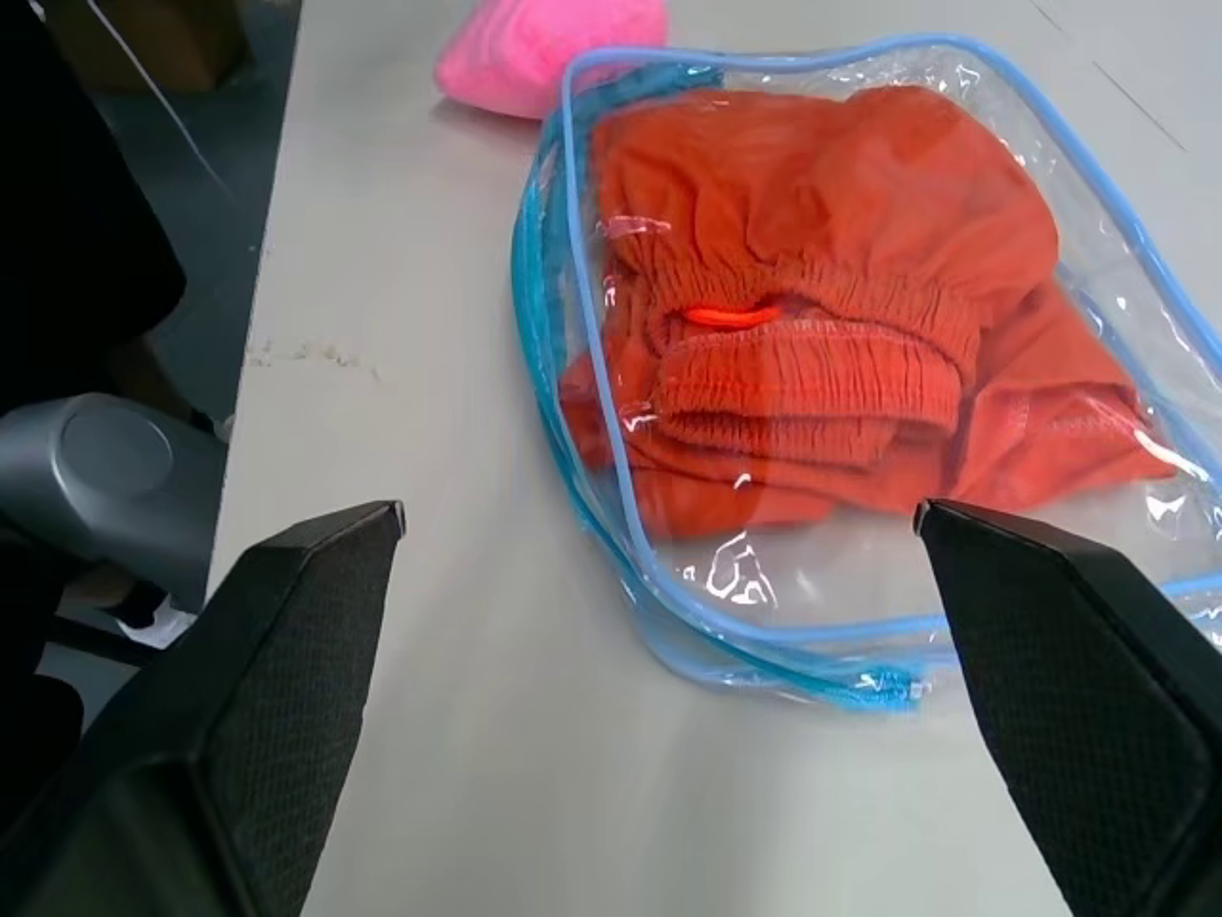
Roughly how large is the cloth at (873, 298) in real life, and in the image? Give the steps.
True size ≈ 14.9 cm
Endpoints: (606, 321), (1053, 283)
Apparent size = sqrt((1053 - 606)^2 + (321 - 283)^2) = 449 px
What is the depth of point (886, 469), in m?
0.218
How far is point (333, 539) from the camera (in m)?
0.080
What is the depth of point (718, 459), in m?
0.217
